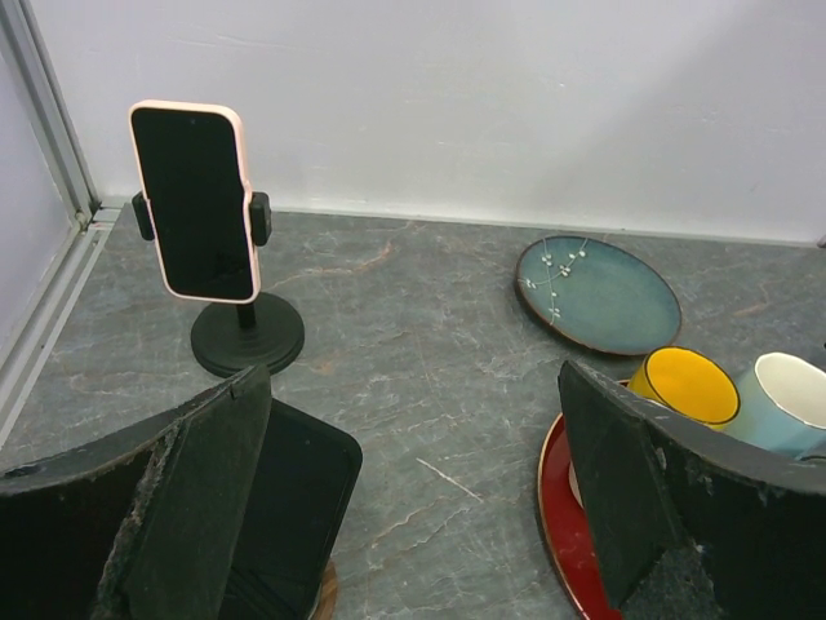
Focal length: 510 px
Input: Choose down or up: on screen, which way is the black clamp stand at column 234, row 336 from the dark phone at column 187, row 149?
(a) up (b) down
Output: b
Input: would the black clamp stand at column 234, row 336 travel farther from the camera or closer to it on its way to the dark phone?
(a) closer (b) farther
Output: a
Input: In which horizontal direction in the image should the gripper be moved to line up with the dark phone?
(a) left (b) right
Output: a
